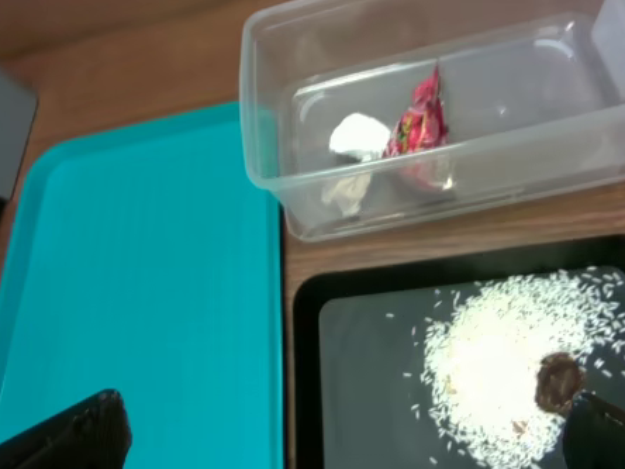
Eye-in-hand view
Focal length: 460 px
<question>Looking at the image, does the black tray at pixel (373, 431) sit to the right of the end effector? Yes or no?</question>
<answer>yes</answer>
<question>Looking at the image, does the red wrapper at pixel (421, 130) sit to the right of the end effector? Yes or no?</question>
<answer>yes</answer>
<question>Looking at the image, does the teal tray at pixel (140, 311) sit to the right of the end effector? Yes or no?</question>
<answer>no</answer>
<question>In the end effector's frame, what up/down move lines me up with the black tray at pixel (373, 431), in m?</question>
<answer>down by 0.202 m</answer>
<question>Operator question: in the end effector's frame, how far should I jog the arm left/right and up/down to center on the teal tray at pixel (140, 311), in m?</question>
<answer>left by 0.197 m / down by 0.164 m</answer>
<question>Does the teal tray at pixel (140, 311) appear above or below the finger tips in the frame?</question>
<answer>above</answer>
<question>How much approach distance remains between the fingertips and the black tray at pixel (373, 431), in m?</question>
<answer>approximately 0.189 m</answer>
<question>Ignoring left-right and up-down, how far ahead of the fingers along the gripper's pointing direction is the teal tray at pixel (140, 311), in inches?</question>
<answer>approximately 11.7 in</answer>
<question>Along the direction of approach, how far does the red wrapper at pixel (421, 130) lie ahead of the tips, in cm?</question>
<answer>approximately 33.6 cm</answer>
